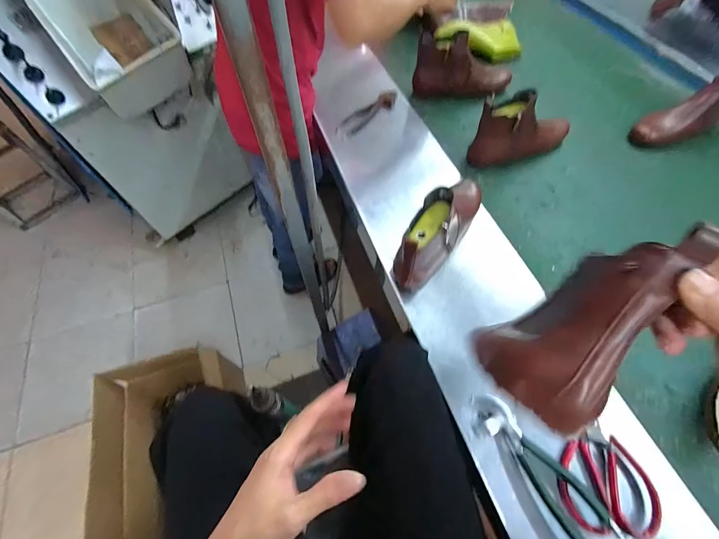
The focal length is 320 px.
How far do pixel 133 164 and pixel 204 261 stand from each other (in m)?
0.502

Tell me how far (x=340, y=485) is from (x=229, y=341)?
122.4cm

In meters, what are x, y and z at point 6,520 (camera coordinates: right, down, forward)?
(-1.217, 0.867, 1.107)

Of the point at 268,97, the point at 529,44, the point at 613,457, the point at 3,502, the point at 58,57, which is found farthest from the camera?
the point at 3,502

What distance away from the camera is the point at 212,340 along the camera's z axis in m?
1.359

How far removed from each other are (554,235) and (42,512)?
1.855 m

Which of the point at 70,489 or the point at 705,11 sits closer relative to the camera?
the point at 705,11

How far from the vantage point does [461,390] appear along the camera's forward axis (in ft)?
1.524

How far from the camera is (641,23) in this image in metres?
0.996

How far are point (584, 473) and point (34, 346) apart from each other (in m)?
1.878

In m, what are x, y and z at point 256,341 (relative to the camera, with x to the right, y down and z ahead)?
(-0.430, 0.301, 1.333)

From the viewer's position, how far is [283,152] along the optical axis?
1.421 ft

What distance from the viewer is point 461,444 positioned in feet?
1.446

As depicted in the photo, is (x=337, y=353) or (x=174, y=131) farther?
(x=174, y=131)

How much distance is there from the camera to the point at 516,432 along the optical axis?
0.428 m

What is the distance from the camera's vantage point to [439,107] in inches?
33.63

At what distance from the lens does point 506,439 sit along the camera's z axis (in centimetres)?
42.3

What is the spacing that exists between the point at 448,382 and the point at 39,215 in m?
2.152

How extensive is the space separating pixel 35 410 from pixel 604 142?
2048 mm

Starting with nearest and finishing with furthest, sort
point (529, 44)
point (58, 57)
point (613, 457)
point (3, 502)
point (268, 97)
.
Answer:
point (268, 97)
point (613, 457)
point (58, 57)
point (529, 44)
point (3, 502)

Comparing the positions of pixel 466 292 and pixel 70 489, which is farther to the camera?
pixel 70 489

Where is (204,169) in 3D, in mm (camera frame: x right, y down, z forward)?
(-674, -434, 1395)

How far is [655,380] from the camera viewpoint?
0.480 m
